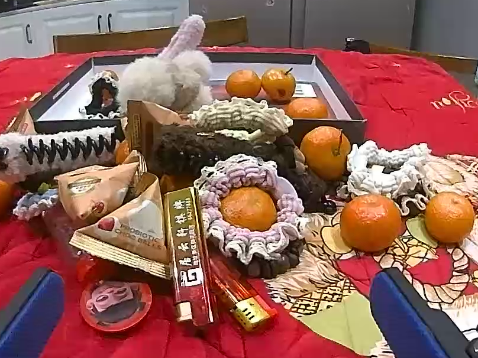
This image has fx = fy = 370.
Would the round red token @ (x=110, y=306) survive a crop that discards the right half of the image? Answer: yes
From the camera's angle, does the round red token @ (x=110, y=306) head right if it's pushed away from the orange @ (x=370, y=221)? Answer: no
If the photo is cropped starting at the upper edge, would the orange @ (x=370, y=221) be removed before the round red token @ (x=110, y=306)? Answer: yes
